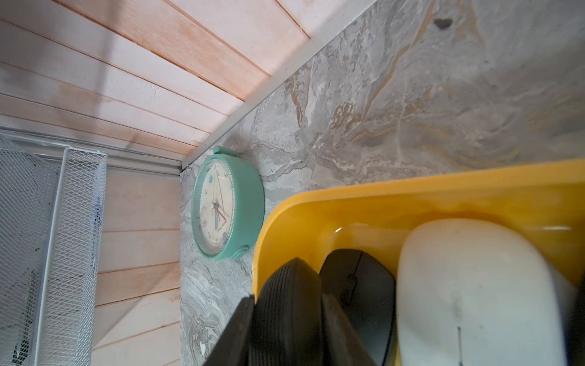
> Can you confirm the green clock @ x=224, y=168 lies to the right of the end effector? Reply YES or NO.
NO.
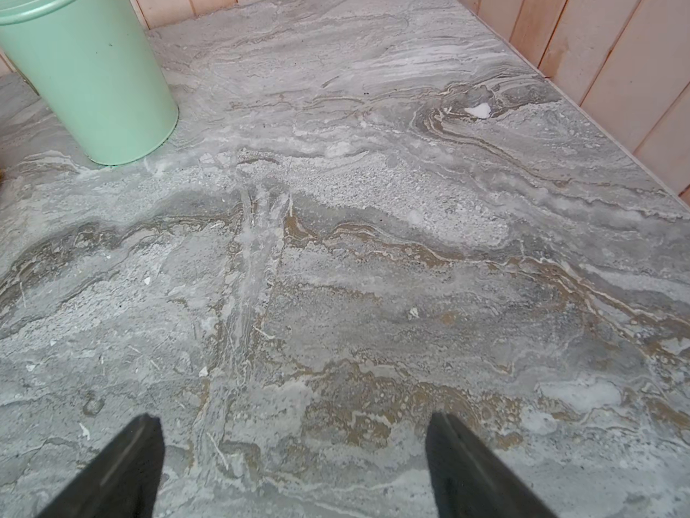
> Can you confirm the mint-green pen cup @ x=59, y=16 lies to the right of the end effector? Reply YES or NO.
NO.
